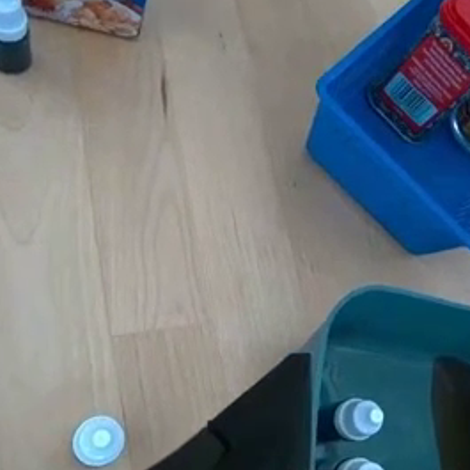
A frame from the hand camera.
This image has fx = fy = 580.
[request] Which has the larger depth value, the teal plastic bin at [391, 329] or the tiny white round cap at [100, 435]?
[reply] the teal plastic bin
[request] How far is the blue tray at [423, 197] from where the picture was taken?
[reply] roughly 0.273 m
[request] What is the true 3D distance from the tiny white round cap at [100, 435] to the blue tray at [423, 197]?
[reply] roughly 0.172 m
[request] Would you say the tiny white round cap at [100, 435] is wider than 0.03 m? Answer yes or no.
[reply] no
